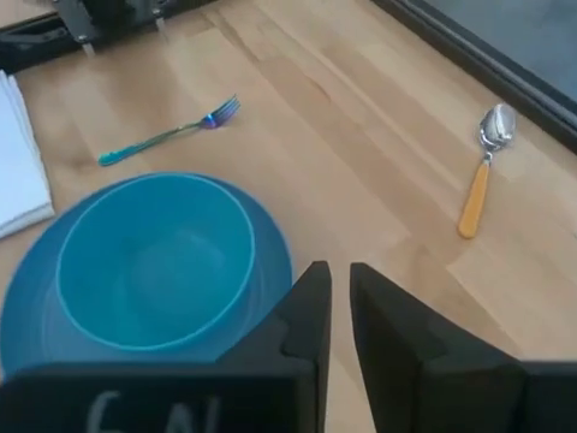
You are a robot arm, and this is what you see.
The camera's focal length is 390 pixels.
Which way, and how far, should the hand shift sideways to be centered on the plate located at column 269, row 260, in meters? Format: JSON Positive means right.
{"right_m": -0.053}
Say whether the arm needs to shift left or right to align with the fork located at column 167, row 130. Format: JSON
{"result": "left"}
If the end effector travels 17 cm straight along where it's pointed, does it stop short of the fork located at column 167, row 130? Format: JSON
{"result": true}
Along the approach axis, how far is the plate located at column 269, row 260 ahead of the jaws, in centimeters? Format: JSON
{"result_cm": 24.0}
